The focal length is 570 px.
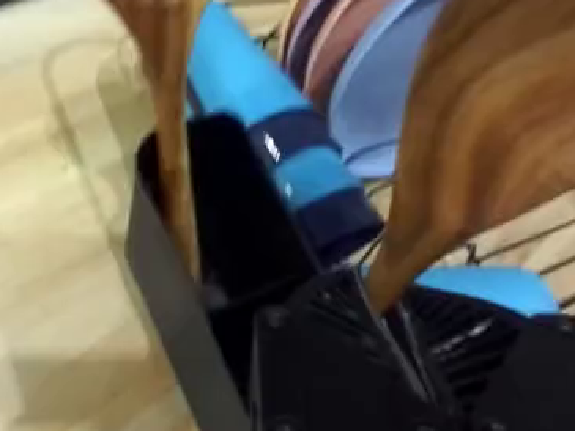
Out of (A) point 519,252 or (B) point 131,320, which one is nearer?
(B) point 131,320

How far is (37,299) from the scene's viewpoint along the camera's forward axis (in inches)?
11.88

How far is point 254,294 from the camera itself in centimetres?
22.8

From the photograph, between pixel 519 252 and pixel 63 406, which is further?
pixel 519 252

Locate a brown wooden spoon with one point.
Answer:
[550,92]

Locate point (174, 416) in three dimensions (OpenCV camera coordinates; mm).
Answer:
(-62, 109, 305)

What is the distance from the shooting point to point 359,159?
381 millimetres

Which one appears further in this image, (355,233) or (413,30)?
(413,30)

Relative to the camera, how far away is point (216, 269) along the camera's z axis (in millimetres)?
311

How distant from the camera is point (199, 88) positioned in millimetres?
316

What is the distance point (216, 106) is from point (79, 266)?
0.119 meters

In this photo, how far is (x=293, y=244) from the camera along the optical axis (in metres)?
0.236

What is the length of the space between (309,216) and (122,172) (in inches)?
5.40

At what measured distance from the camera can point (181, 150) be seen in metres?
0.229

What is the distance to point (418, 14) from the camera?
330mm

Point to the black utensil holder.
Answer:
(221, 285)

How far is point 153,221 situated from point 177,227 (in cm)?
2.3

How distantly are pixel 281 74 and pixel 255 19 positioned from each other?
0.490ft

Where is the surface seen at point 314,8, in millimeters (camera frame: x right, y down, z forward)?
(14, -109, 309)
